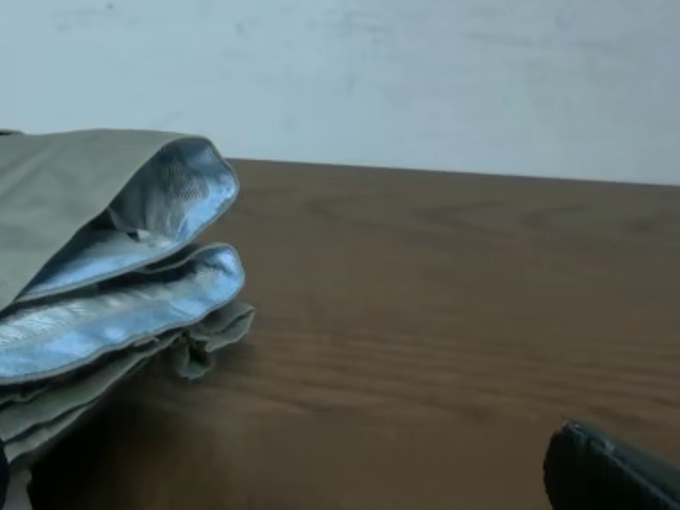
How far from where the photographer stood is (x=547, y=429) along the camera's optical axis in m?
0.336

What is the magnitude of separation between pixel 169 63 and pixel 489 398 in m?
0.419

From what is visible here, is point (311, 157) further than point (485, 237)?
Yes

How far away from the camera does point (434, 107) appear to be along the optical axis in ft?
1.952

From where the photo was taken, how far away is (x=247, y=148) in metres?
0.597

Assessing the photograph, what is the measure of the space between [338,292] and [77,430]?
0.660 feet

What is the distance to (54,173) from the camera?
8.24 inches

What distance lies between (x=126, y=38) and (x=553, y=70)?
16.36 inches

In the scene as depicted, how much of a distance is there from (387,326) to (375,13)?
31.0 centimetres

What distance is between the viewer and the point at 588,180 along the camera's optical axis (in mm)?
656

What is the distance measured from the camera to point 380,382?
349 millimetres

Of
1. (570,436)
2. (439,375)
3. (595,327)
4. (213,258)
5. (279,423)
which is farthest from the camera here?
(595,327)

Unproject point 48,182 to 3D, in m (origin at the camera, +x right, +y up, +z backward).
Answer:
(-0.110, 0.027, -0.206)

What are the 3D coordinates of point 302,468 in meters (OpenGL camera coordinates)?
(-0.019, -0.106, -0.289)

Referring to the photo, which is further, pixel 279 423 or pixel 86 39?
pixel 86 39

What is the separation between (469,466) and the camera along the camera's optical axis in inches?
12.04

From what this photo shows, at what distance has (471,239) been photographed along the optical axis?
0.515m

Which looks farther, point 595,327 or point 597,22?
point 597,22

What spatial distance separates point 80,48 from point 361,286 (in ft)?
1.174

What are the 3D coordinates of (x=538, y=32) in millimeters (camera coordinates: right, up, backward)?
(187, 211, -567)

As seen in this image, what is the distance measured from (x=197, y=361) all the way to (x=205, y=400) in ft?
0.130

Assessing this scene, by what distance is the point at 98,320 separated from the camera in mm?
191

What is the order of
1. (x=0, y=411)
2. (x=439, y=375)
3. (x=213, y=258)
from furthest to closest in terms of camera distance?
(x=439, y=375) → (x=213, y=258) → (x=0, y=411)
